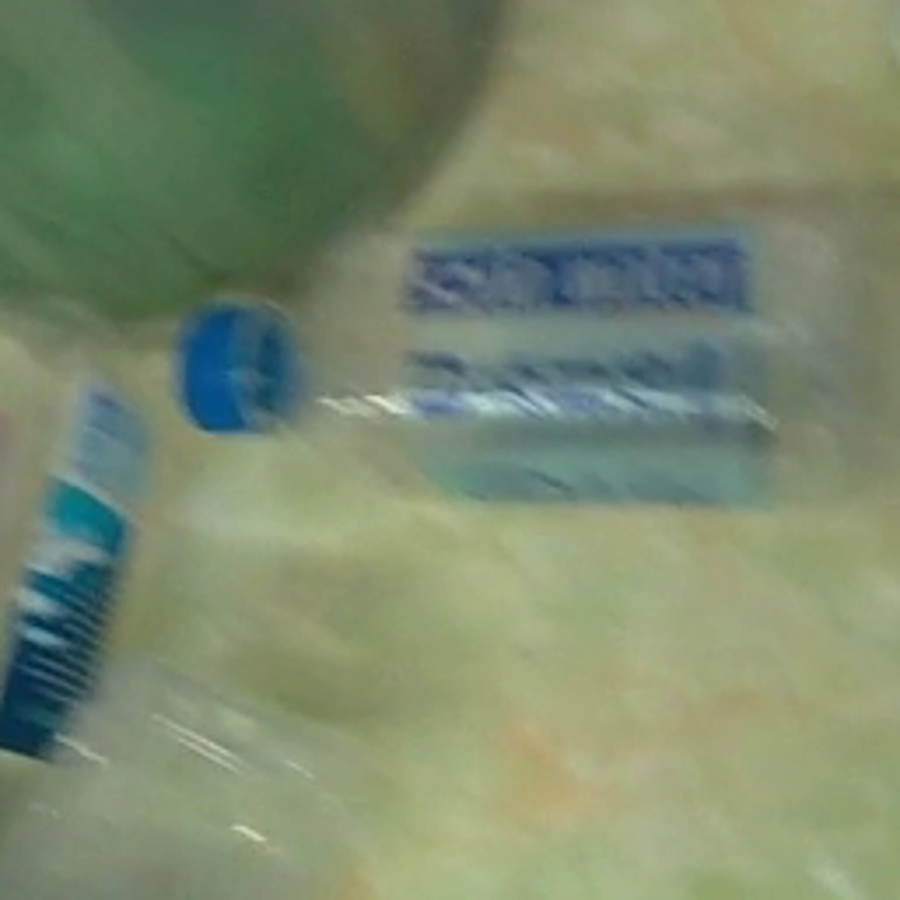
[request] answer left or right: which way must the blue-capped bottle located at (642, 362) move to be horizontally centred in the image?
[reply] left
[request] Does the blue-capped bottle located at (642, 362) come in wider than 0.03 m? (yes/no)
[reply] yes
